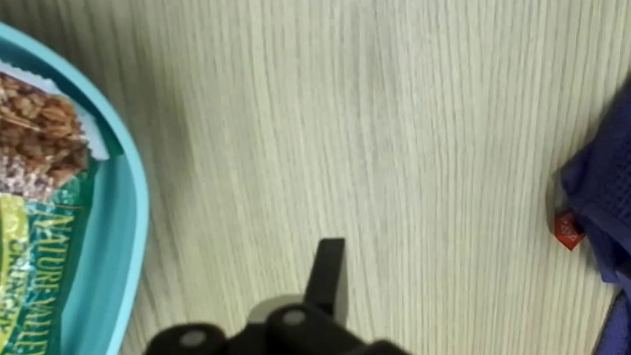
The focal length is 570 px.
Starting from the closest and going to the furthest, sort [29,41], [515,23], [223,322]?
[29,41], [515,23], [223,322]

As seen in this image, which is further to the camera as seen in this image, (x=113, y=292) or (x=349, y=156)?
(x=349, y=156)

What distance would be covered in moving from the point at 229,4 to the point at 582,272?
0.236 meters

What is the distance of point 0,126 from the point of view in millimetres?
197

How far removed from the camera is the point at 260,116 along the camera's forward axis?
235mm

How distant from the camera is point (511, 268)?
29.5cm

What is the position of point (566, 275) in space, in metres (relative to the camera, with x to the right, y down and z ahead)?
(0.142, 0.056, 0.306)

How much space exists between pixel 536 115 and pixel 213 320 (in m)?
0.178

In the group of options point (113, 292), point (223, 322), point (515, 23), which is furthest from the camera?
point (223, 322)

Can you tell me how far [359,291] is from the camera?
277 mm

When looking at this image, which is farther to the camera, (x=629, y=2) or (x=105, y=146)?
(x=629, y=2)

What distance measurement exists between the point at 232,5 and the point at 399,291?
0.508ft

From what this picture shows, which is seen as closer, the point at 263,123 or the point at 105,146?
the point at 105,146

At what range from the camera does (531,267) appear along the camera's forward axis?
0.298m

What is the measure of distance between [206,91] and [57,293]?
8.9cm

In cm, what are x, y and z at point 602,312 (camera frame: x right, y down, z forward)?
(17.3, 8.2, 32.4)

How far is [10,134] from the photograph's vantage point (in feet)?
0.646

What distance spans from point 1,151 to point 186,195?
6.7 centimetres

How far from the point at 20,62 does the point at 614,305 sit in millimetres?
320

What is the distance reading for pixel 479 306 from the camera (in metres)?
0.299

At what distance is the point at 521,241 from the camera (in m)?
0.289

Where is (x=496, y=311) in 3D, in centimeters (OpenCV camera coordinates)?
(10.0, 7.4, 30.3)

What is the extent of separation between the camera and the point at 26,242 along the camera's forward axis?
20.0 centimetres
